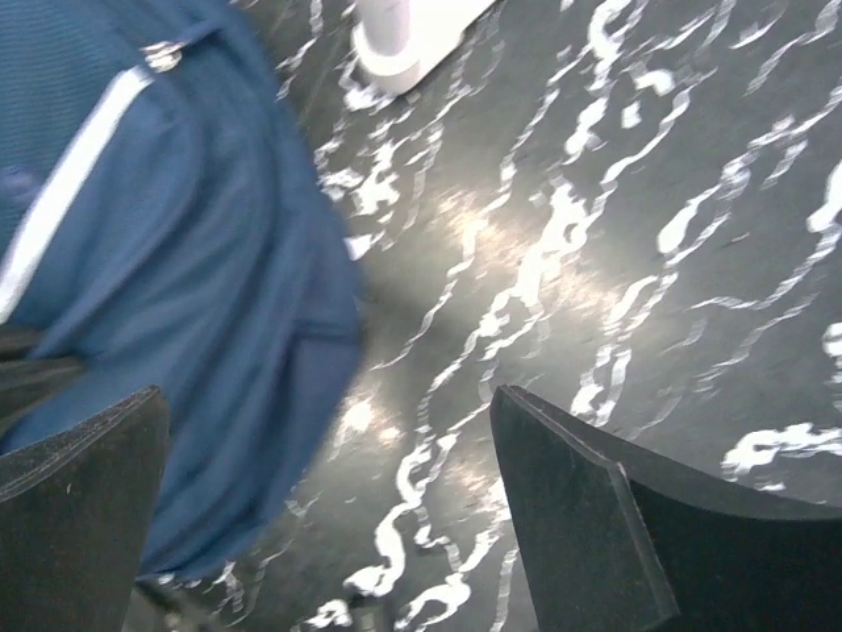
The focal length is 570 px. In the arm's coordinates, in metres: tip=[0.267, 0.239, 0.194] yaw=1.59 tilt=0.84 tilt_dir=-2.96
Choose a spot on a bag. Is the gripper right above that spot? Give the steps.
Bag: at (50, 178)
Going straight down, the gripper lands at: (380, 336)
Gap right in the picture ≈ -0.113 m
Gap up in the picture ≈ 0.069 m
Picture right, in the arm's axes = (cos(yaw), sin(yaw)) = (cos(1.59), sin(1.59)) = (-0.019, 1.000)
Picture up, in the arm's axes = (-sin(yaw), cos(yaw)) = (-1.000, -0.019)
Move = gap right × picture right + gap up × picture up = -0.113 × (-0.019, 1.000) + 0.069 × (-1.000, -0.019) = (-0.067, -0.114) m
Target = tip + move = (0.267, 0.239) + (-0.067, -0.114) = (0.200, 0.125) m
Distance to move = √((-0.067)² + (-0.114)²) = 0.132 m
Lined up (within 0.02 m)? 0.132 ≥ 0.02, so no
